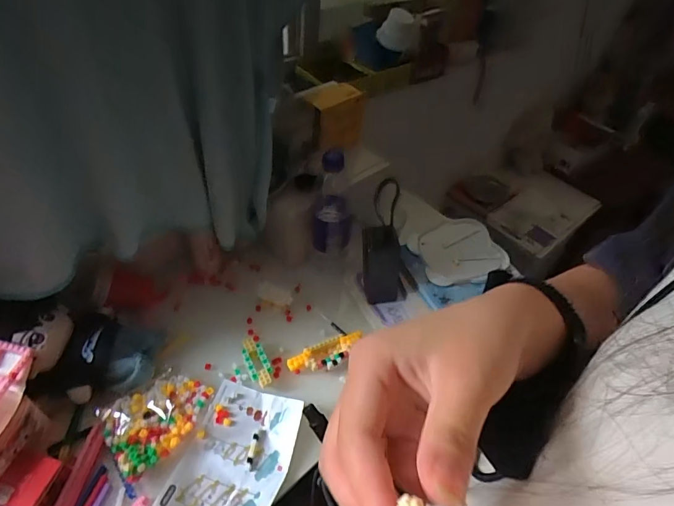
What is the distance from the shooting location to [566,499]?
18.3cm

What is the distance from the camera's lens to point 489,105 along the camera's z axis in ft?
4.190

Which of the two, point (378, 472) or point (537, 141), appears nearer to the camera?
point (378, 472)

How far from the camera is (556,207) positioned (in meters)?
1.420

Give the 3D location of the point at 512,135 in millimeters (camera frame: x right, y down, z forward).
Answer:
(627, -417, 1476)

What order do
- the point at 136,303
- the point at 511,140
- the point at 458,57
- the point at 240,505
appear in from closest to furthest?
the point at 240,505 → the point at 136,303 → the point at 458,57 → the point at 511,140

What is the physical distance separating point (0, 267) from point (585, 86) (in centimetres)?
188.4

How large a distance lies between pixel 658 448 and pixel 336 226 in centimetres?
50.9

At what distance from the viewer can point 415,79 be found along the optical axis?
0.922 metres

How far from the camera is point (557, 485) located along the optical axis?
0.629 feet

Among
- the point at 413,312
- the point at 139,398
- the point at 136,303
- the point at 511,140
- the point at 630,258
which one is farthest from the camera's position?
the point at 511,140

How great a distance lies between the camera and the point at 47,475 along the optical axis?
43.7 cm

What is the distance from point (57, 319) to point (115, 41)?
334 millimetres

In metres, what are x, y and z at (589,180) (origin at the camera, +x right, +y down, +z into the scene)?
(0.953, -0.274, 1.563)

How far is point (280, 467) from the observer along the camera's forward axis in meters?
0.494

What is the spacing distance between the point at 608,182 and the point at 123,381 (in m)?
1.676

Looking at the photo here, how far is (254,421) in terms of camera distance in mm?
531

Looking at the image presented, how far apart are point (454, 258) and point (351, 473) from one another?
0.592 m

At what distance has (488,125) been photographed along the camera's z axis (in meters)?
1.351

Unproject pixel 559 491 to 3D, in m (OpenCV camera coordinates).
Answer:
(0.101, 0.109, 0.189)

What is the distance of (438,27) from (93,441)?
971mm

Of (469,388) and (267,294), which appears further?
(267,294)

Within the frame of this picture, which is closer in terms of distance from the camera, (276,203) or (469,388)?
(469,388)
